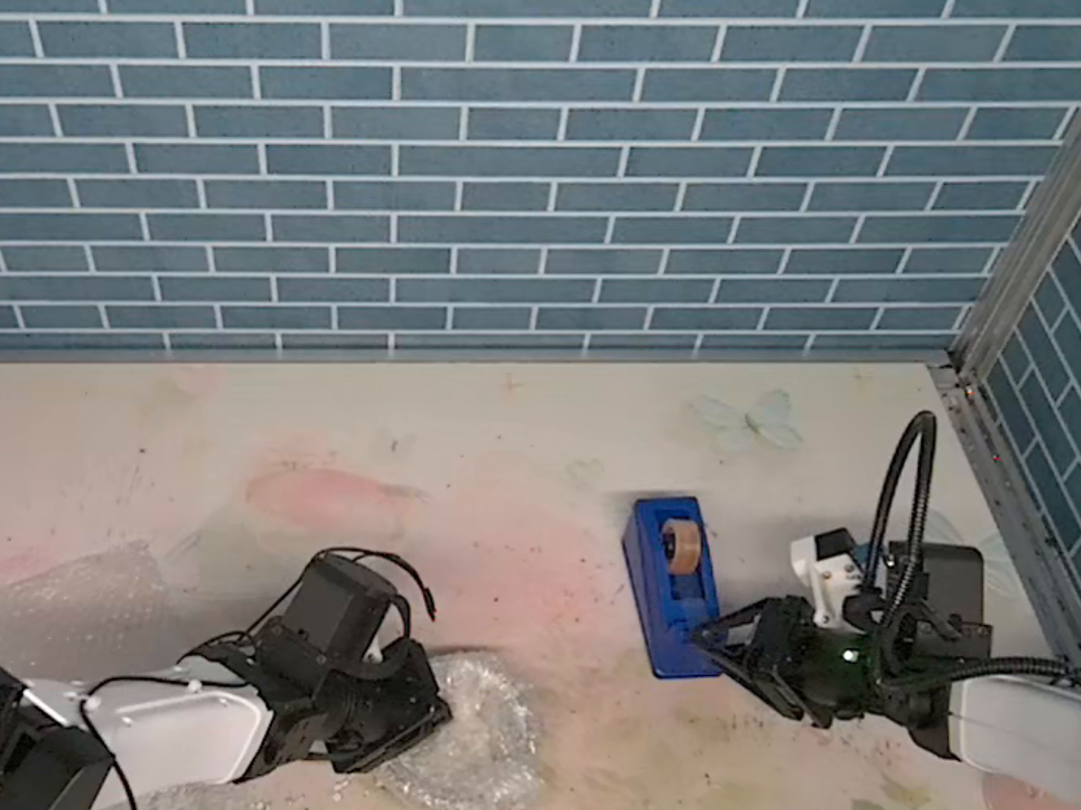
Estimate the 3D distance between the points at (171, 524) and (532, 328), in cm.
44.5
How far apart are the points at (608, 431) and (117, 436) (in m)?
0.505
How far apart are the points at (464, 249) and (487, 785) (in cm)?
55.3
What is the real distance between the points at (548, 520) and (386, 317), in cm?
29.7
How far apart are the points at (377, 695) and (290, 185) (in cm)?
52.6
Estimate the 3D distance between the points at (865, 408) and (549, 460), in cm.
35.5
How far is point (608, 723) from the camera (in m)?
0.972
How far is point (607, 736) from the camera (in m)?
0.967
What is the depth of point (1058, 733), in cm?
59.4
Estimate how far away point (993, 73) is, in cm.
101.6
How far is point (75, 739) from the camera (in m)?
0.504
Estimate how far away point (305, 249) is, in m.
1.167
